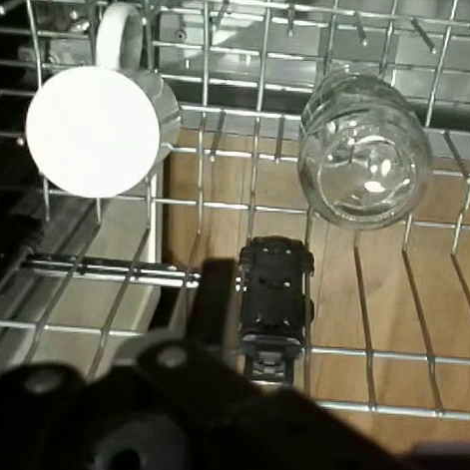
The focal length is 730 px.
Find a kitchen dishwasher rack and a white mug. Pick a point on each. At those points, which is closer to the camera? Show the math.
Kitchen dishwasher rack: at (40, 22), depth: about 52.3 cm
White mug: at (102, 120), depth: about 44.9 cm
Comparison: 44.9 < 52.3
Answer: white mug
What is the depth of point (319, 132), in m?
0.40
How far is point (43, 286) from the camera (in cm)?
56.3
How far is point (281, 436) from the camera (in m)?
0.09
